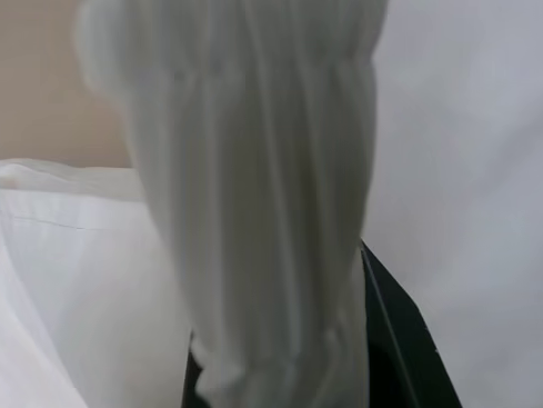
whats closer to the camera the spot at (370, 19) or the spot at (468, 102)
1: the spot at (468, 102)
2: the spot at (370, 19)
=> 2
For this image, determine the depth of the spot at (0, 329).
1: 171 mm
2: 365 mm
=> 1
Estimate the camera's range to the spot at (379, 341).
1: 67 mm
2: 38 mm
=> 1
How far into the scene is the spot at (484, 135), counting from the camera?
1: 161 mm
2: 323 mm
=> 1
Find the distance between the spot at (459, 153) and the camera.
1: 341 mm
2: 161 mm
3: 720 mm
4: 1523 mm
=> 2
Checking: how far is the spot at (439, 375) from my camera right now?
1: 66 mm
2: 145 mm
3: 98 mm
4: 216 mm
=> 1
